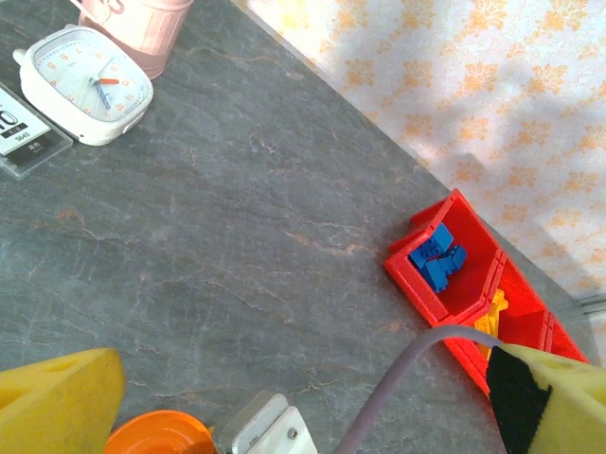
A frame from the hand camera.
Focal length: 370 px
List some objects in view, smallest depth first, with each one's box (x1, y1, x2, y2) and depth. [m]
1. white metal device: [213, 391, 318, 454], 0.199 m
2. orange bowl: [103, 410, 216, 454], 0.272 m
3. clear plastic case: [0, 82, 73, 180], 0.307 m
4. white alarm clock: [13, 26, 153, 146], 0.327 m
5. pink metal bucket: [70, 0, 193, 79], 0.354 m
6. red plastic bin: [384, 189, 503, 326], 0.497 m
7. blue toy block: [409, 223, 454, 270], 0.498 m
8. blue toy block: [420, 260, 448, 293], 0.512 m
9. yellow plastic toy: [473, 288, 508, 358], 0.528 m
10. blue toy block: [437, 245, 467, 276], 0.551 m
11. red plastic bin: [445, 258, 554, 393], 0.566 m

